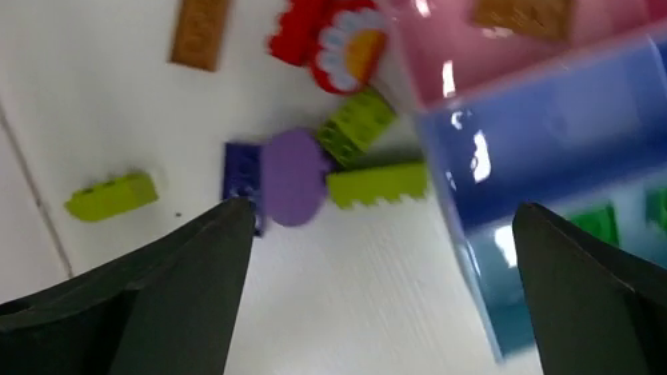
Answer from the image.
Q1. Estimate the yellow-green curved lego at (x=114, y=198)'s real width, not how big it looks in the image. Give it in inches. A rough figure will do. Spell it out.
A1. One inch

